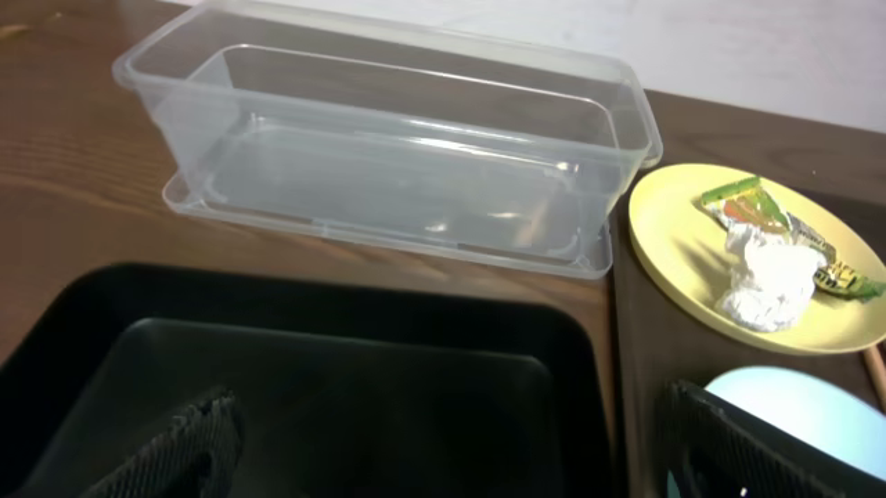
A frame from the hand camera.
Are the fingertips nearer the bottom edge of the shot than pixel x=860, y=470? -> No.
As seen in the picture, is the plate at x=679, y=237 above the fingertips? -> Yes.
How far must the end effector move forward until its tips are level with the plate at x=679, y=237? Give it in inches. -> 9.8 inches ahead.
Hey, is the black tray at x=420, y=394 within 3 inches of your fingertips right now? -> No.
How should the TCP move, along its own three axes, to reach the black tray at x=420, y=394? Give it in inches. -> Move the gripper 0.6 inches to the left, 4.2 inches down and 4.5 inches forward.
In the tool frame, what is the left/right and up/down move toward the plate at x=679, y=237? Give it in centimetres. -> In the end effector's frame, pointing the fingers straight at the plate at x=679, y=237 calls for a shift of 18.1 centimetres to the right and 7.3 centimetres down.
